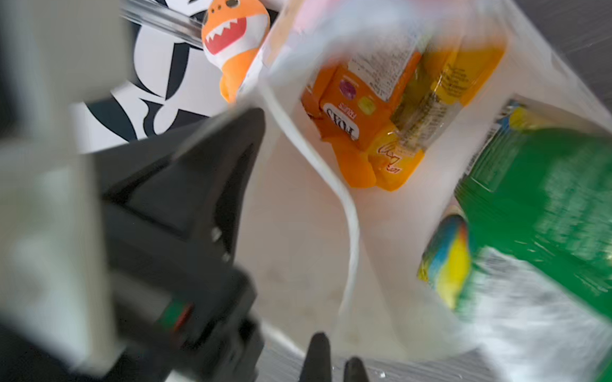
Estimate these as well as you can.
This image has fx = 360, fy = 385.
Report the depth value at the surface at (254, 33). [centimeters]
57.6cm
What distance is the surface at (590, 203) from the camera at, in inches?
5.9in
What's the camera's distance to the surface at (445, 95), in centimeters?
23.7cm
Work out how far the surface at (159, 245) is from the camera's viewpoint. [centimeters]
10.6cm
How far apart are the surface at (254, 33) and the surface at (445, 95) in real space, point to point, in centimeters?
42.0cm
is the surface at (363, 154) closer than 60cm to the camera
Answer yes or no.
yes
